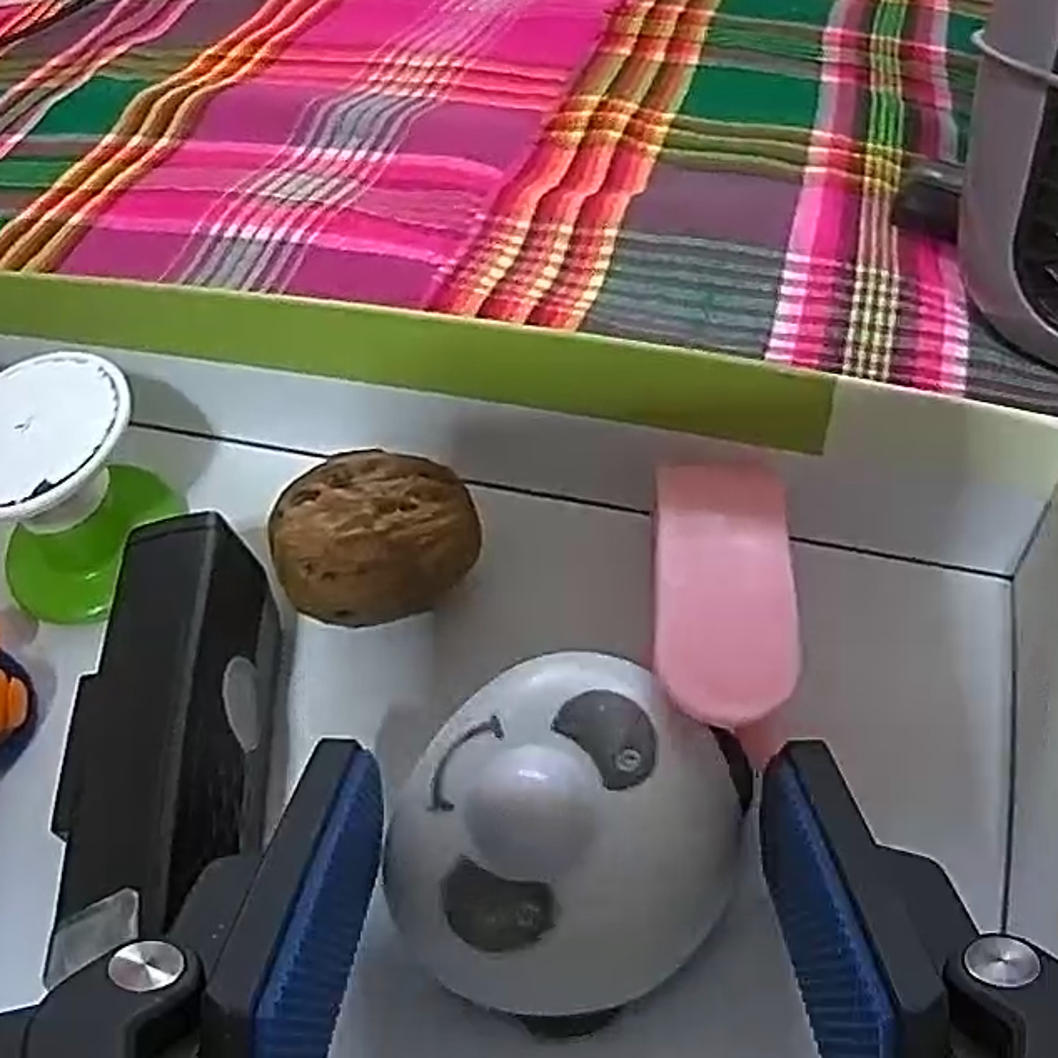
Where is the panda-faced gadget located with respect to the camera? Answer as x, y, z in cm, with axes x right, y down, z forward.

[0.0, 3.5, 10.3]

Please provide the camera-relative position of the walnut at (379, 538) as an (x, y, z) triple in cm, using the convention x right, y down, z forward.

[-2.4, 0.4, 13.6]

